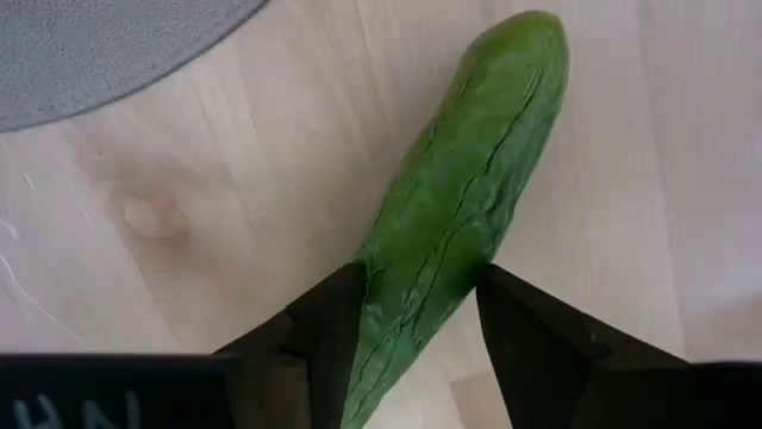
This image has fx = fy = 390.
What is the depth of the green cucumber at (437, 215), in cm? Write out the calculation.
True size ≈ 3.1 cm
Endpoints: (387, 191), (498, 246)
Apparent size = √((498 - 387)² + (246 - 191)²) = 124 px
Distance from the camera = focal length × true size / apparent size = 390 × 3.1 / 124 = 9.8 cm
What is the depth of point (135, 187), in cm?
11.1
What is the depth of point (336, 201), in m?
0.11
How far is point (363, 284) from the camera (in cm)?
9.9
